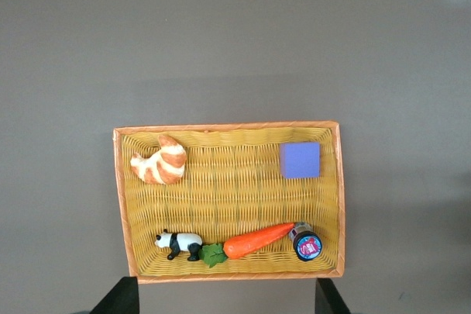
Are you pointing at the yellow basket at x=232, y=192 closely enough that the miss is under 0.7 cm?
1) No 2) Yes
1
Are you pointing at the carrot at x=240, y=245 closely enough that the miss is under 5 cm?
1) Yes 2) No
2
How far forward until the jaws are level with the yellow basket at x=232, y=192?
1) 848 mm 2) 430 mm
2
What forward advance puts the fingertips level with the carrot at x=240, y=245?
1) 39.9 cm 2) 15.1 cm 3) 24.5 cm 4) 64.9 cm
1
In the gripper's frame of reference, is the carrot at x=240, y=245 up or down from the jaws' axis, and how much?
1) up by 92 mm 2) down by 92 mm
2
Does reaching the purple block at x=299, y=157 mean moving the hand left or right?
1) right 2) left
1
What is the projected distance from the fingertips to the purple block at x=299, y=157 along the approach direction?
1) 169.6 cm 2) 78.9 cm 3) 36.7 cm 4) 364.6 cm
3
